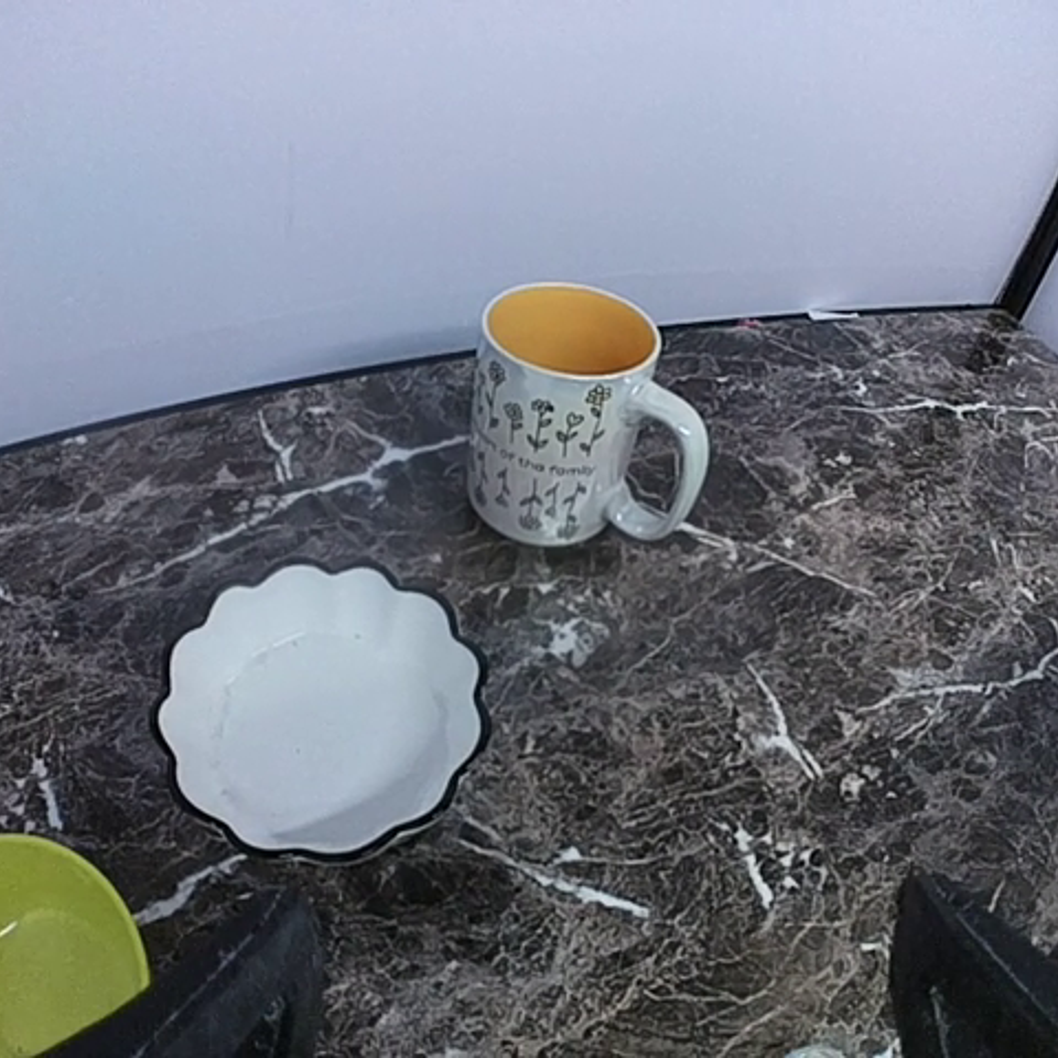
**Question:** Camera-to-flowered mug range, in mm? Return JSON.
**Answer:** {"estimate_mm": 342}

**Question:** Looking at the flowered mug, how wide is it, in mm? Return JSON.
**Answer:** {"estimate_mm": 112}

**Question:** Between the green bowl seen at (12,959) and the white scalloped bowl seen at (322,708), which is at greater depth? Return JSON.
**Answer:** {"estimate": "white scalloped bowl"}

